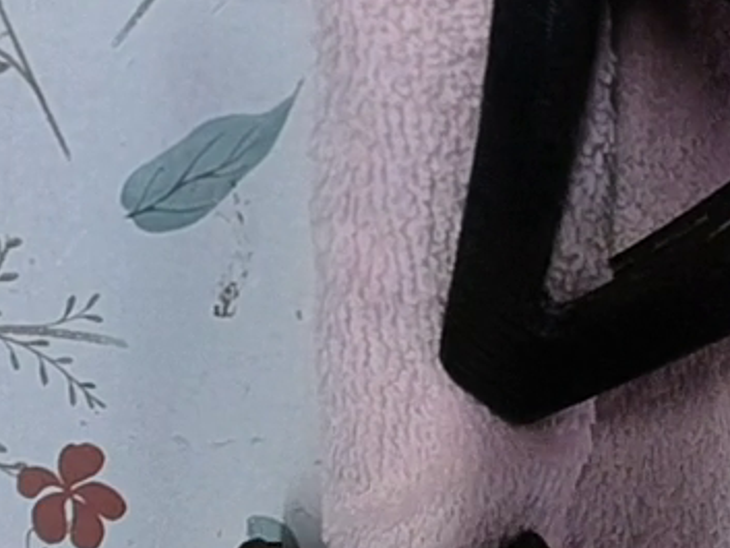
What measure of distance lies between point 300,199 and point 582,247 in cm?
4.1

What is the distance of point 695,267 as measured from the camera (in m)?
0.07

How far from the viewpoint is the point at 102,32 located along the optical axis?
0.322ft

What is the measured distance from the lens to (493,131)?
0.07 metres

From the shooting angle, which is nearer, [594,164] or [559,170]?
[559,170]

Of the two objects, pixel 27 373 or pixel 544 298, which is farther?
pixel 27 373

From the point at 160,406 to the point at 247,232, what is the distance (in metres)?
0.03

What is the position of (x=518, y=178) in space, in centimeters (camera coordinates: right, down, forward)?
(1.6, -1.0, 7.2)

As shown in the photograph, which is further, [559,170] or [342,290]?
[342,290]

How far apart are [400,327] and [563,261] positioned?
0.074ft

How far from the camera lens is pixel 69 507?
0.340 ft

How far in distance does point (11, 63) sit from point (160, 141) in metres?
0.03

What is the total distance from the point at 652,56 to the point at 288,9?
0.06 meters

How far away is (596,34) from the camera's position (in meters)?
0.06

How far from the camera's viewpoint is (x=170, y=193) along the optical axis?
0.10 m

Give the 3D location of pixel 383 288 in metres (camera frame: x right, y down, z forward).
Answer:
(0.002, 0.002, 0.092)

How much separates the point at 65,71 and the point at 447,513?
8.5 centimetres

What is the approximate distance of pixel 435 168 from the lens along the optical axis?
8.7cm

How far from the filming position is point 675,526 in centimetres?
10.6

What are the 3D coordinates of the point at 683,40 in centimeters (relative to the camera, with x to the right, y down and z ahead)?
(4.9, -3.5, 9.6)

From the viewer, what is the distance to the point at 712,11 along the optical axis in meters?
0.10
